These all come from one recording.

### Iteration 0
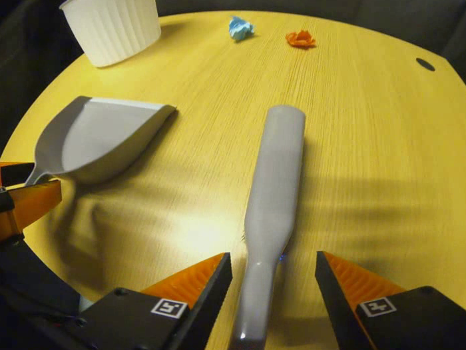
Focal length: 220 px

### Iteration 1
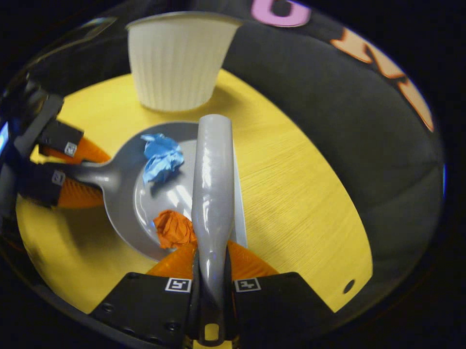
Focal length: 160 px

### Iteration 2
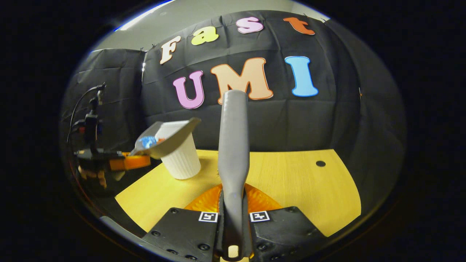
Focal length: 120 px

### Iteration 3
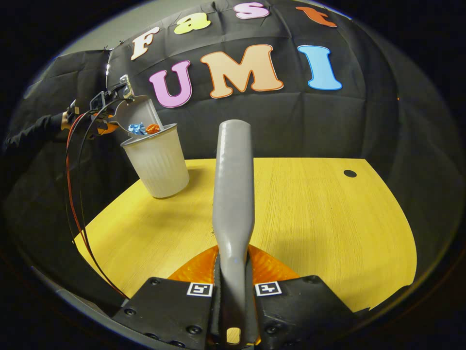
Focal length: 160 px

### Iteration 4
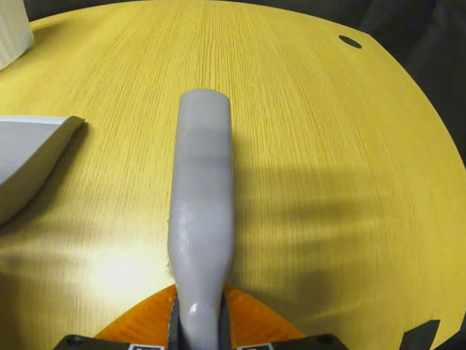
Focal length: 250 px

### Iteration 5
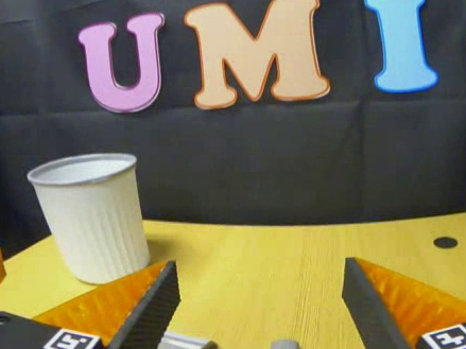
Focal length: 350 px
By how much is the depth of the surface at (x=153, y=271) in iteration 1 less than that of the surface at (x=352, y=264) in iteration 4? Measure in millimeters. 116 millimeters
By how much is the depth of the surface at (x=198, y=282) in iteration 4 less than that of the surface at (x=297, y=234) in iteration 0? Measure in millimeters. 91 millimeters
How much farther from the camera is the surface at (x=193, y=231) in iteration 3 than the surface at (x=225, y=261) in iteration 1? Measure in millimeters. 246 millimeters
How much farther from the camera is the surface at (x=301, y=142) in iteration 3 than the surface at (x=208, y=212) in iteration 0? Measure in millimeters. 432 millimeters
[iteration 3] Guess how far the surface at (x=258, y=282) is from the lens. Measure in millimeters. About 74 millimeters
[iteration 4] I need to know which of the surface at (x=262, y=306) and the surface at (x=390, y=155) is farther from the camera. The surface at (x=390, y=155)
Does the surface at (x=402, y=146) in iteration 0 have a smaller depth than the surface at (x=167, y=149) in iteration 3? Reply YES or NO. YES
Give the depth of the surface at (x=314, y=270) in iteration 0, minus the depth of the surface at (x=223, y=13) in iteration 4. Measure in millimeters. -233 millimeters
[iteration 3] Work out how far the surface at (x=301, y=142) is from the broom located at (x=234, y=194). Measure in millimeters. About 637 millimeters
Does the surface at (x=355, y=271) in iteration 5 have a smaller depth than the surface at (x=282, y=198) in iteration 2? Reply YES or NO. YES
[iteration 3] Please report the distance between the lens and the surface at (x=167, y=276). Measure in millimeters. About 230 millimeters
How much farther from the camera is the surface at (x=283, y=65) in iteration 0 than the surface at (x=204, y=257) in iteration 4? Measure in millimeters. 197 millimeters
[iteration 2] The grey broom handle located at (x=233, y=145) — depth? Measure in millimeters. About 117 millimeters
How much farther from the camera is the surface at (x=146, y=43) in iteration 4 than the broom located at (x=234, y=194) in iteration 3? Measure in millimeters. 195 millimeters
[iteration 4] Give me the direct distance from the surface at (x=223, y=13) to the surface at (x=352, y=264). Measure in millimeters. About 536 millimeters
